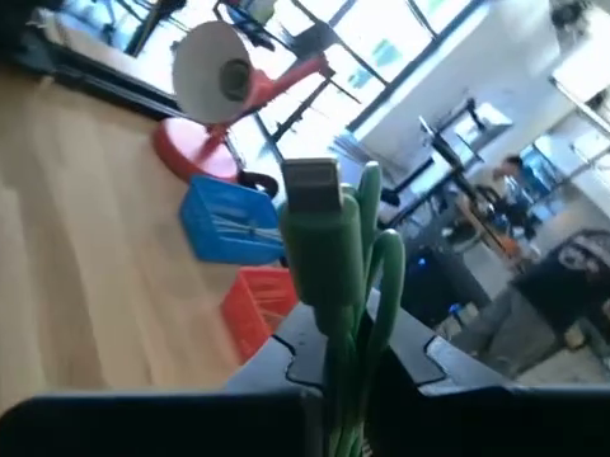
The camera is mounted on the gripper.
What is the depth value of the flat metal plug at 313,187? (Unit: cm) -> I'd estimate 6.7 cm.
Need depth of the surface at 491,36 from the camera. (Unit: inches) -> That's 152.4 in.
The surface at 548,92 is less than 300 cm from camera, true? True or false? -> false
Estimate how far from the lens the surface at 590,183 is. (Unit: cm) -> Looks like 362.3 cm.
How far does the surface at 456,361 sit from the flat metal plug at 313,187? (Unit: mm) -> Approximately 36 mm.
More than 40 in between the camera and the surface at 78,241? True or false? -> false
